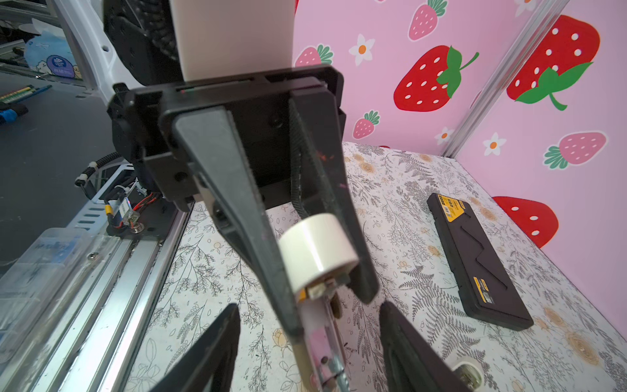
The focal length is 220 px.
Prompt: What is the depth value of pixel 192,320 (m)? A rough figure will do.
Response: Approximately 0.24m.

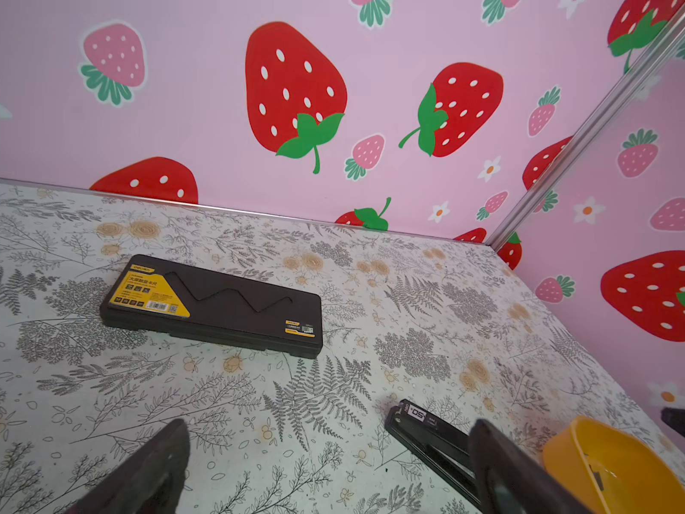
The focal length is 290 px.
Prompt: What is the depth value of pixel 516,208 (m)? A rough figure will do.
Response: Approximately 0.87m.

